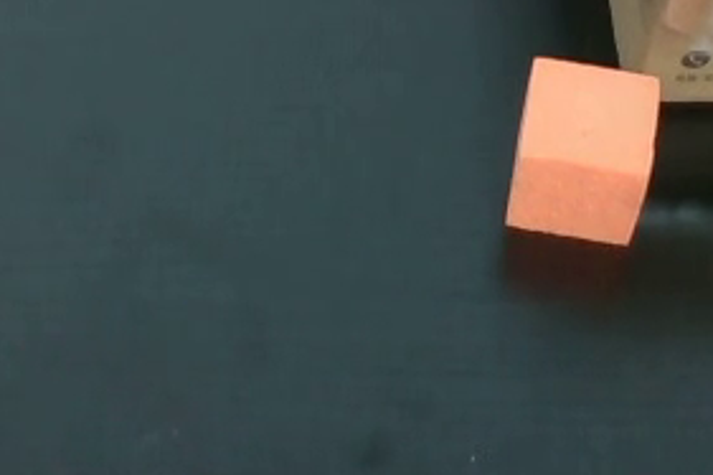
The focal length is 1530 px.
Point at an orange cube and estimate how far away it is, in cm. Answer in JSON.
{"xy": [587, 146], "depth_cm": 42.3}
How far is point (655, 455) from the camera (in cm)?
40.8
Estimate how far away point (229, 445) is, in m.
0.403
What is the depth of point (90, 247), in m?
0.436
